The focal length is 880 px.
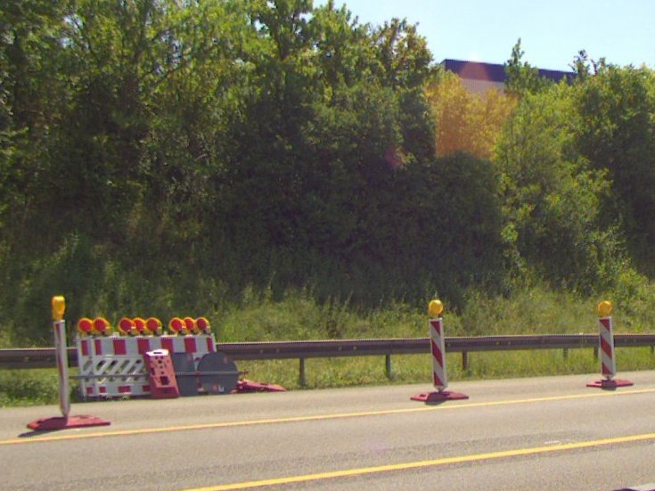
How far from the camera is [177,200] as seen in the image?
76.6ft

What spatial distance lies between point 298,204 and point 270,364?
28.6 feet

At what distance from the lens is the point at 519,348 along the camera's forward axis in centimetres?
2007

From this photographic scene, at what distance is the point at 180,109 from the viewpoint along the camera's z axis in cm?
2288

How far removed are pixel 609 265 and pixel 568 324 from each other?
5.43 metres

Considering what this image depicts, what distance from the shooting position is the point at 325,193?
2382 cm

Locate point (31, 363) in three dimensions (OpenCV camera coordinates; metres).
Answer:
(-4.52, 1.74, 13.80)

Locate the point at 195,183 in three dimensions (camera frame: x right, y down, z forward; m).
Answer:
(-3.34, -1.52, 23.03)

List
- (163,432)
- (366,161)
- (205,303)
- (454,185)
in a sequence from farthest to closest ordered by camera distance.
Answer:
(454,185) > (366,161) > (205,303) > (163,432)

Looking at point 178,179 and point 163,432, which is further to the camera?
point 178,179

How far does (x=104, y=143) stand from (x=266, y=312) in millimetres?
6314

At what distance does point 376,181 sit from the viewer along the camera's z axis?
83.7ft

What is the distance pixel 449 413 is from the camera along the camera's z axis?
11696mm

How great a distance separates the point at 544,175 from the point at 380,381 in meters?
15.4

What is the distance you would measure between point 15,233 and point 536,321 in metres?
13.3

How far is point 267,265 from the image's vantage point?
21971 millimetres

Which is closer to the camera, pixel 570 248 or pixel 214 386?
pixel 214 386

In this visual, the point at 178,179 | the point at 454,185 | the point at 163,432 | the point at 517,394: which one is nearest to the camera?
the point at 163,432

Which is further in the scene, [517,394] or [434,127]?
[434,127]

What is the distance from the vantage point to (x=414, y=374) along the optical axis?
673 inches

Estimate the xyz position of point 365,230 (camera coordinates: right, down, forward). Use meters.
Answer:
(1.10, -0.39, 24.71)

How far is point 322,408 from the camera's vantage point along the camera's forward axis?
12326 millimetres

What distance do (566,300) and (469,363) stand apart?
28.7ft
